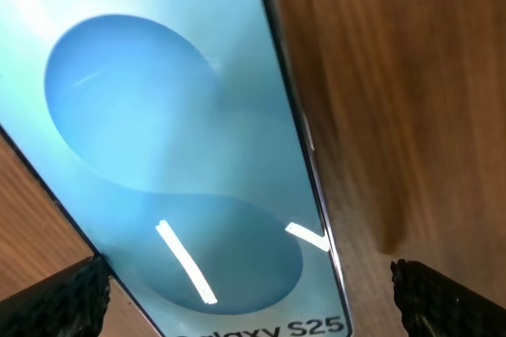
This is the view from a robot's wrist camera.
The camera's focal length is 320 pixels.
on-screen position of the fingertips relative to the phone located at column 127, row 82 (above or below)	Below.
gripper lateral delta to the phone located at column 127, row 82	Left 1.1 in.
